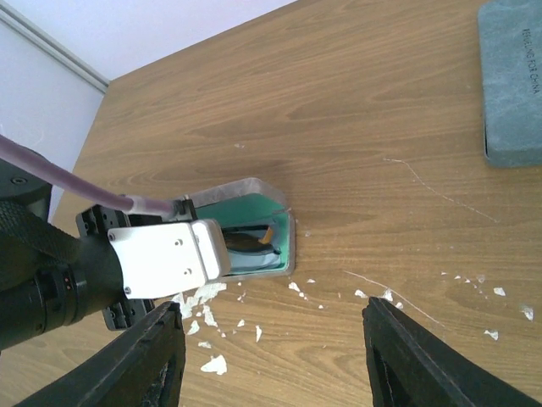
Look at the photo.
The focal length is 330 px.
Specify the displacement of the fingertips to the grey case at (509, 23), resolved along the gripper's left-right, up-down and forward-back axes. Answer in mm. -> 203 mm to the right, 87 mm up, 251 mm forward.
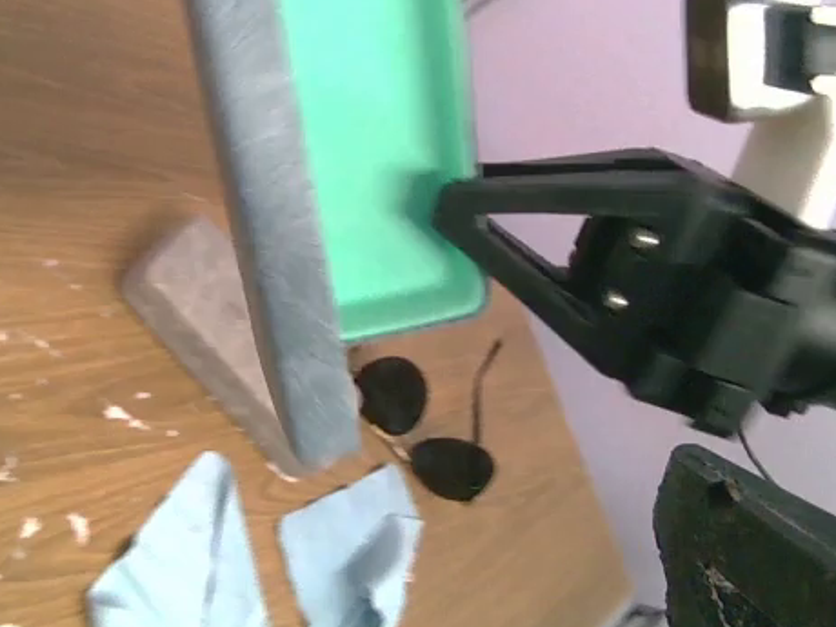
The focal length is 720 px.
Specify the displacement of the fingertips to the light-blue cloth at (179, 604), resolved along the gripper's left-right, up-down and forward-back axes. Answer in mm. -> 68 mm to the left, 240 mm down, 166 mm forward.
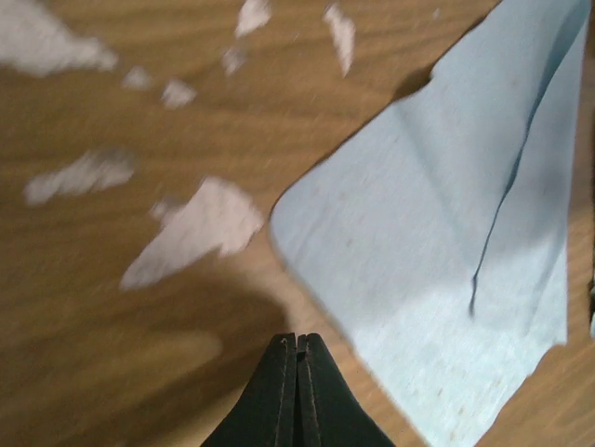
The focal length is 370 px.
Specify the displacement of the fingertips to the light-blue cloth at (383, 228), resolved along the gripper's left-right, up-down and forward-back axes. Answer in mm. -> 25 mm to the right, 25 mm up, 26 mm forward.
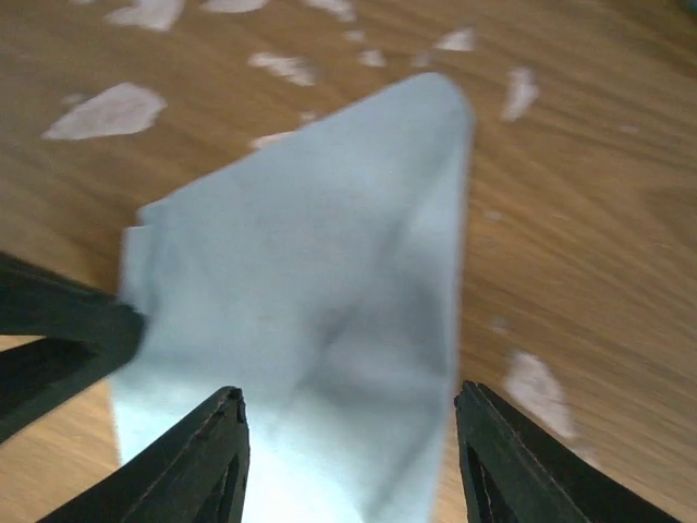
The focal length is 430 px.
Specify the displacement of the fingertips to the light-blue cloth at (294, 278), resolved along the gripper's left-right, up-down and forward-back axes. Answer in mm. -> 17 mm to the left, 11 mm up, 41 mm forward.
